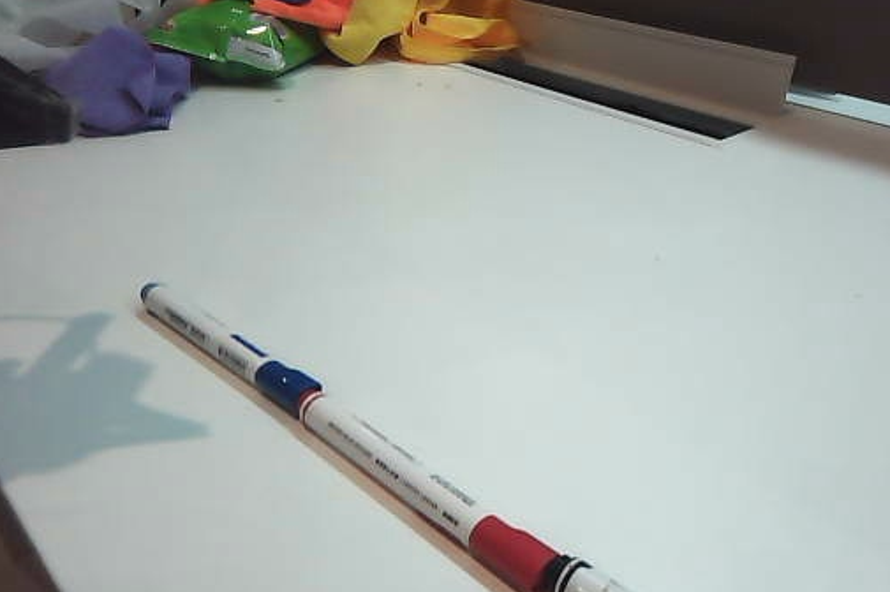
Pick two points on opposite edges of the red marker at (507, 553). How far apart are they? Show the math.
Physical span ≈ 1.9 cm
Edges: (494, 575), (523, 529)
Span in pixels = √((523 − 494)² + (575 − 529)²) = 54 px
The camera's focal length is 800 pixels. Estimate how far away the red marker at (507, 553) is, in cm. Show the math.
Depth = focal length × physical span ÷ span in pixels = 800 × 1.9 ÷ 54 = 28.1 cm
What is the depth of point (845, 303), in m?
0.452
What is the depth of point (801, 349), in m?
0.411
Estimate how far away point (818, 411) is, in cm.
36.8
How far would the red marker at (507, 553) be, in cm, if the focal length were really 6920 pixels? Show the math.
Depth = focal length × physical span ÷ span in pixels = 6920 × 1.9 ÷ 54 = 243.5 cm
